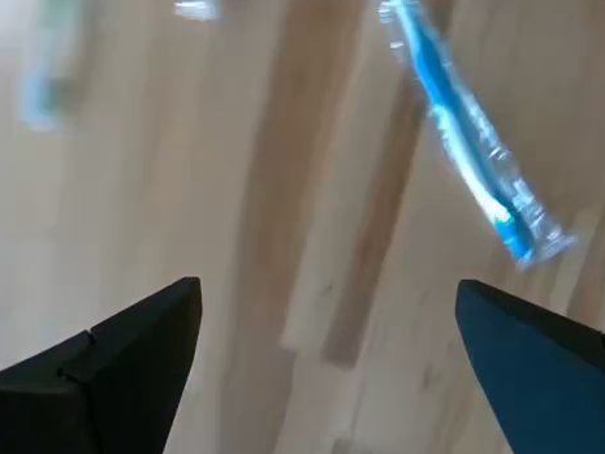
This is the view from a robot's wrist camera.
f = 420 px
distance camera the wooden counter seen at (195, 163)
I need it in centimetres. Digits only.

25

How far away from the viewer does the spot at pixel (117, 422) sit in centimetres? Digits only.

7

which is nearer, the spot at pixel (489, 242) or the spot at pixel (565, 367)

spot at pixel (565, 367)

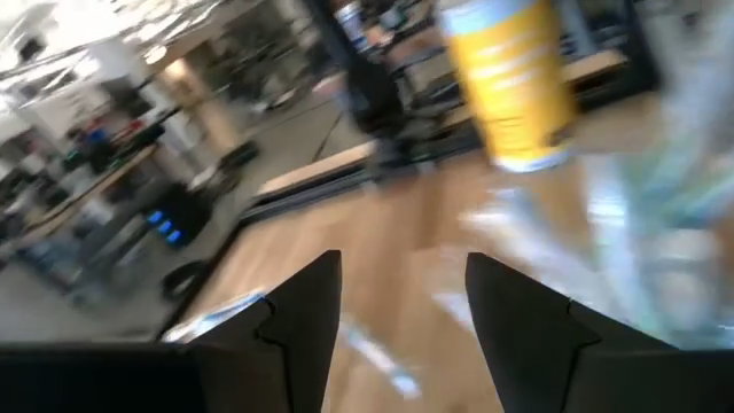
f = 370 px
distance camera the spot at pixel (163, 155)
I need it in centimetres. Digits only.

358

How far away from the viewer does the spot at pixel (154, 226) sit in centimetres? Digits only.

321

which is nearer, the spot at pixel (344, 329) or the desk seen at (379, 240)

spot at pixel (344, 329)

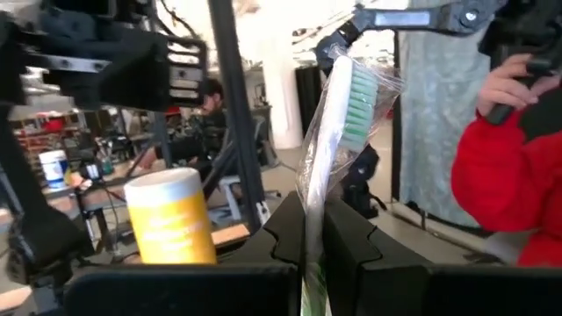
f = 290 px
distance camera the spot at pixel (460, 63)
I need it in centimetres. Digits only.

197

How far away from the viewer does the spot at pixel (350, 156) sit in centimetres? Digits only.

10

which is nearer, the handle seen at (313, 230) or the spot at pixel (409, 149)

handle seen at (313, 230)

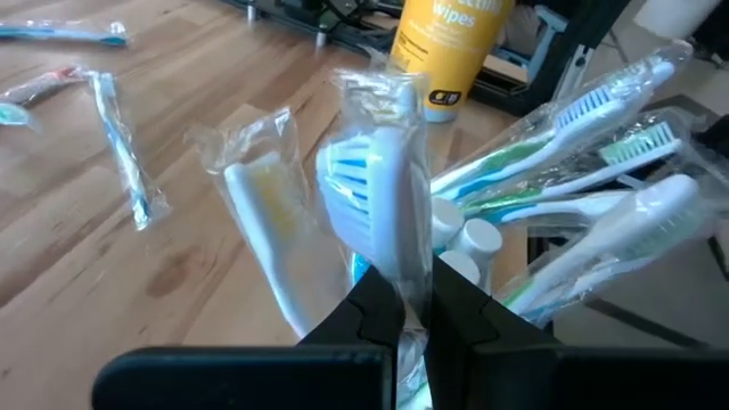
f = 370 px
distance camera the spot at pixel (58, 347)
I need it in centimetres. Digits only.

20

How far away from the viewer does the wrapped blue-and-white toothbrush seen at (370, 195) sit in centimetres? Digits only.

8

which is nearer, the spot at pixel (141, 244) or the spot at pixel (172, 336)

spot at pixel (172, 336)

